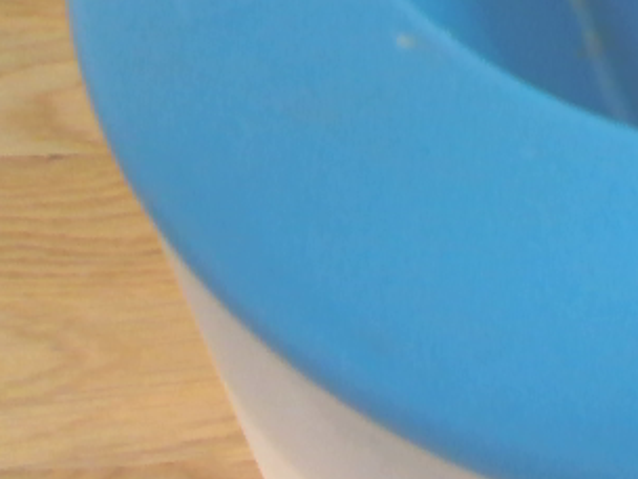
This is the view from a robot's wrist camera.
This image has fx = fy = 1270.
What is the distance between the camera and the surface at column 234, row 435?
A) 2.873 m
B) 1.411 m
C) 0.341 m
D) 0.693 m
C
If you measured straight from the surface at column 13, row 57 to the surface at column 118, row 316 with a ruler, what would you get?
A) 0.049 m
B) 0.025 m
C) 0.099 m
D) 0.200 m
C
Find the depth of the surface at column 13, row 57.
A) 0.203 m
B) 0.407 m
B
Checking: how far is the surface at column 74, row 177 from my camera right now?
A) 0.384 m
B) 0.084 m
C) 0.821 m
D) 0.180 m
A
